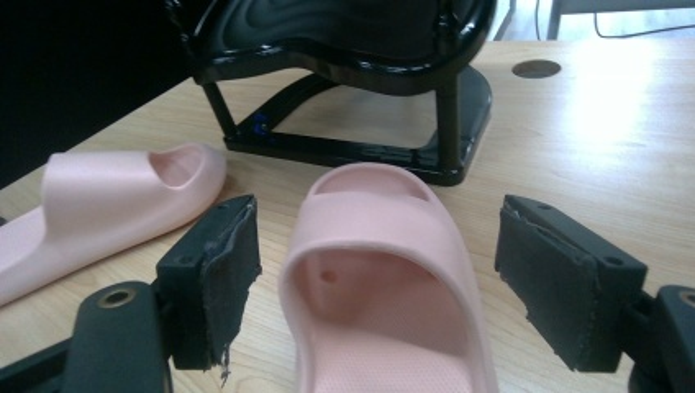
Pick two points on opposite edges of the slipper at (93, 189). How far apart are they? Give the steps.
True size ≈ 8.5 cm
Edge pixels: (78, 153), (120, 249)
Apparent size = √((120 − 78)² + (249 − 153)²) = 105 px
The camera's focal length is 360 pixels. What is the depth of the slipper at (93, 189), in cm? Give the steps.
Distance from the camera = focal length × true size / apparent size = 360 × 8.5 / 105 = 29.1 cm
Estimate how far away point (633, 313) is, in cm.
6.5
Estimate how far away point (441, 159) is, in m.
0.281
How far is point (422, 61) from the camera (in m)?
0.230
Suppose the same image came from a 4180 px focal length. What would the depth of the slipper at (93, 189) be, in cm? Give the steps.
Distance from the camera = focal length × true size / apparent size = 4180 × 8.5 / 105 = 338.4 cm
